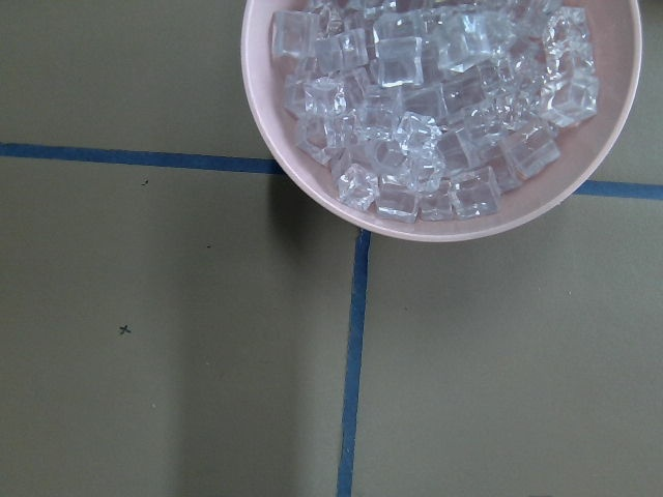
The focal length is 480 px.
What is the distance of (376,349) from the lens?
1.122ft

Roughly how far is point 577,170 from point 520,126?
4.6cm

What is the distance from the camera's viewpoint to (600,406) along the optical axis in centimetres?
33.4

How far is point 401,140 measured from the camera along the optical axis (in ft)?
0.92

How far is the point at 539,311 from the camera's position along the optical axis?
33.7cm

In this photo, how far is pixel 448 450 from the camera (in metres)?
0.34

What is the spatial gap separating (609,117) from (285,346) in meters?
0.25

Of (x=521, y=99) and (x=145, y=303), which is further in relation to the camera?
(x=145, y=303)

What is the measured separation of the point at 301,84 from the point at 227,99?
88 mm

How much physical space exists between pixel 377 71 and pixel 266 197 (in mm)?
121

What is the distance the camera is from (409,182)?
0.930 feet

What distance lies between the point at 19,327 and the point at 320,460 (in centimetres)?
24.3

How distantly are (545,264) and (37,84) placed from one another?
1.292 feet

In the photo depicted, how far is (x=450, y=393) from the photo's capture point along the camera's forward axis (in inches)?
13.35

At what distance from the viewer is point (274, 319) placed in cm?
34.6

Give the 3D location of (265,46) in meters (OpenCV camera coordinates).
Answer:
(-0.038, -0.113, 0.270)

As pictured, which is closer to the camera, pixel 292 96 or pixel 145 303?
pixel 292 96

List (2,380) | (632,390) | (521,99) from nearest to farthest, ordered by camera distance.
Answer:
(521,99)
(632,390)
(2,380)

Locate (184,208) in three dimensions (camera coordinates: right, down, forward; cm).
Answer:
(-10.8, -2.8, 35.0)

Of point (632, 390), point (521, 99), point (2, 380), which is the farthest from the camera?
point (2, 380)

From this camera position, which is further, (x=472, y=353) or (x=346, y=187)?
(x=472, y=353)

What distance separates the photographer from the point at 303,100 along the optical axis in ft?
0.94

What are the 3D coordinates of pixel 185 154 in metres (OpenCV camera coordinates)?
(-0.107, -0.067, 0.350)
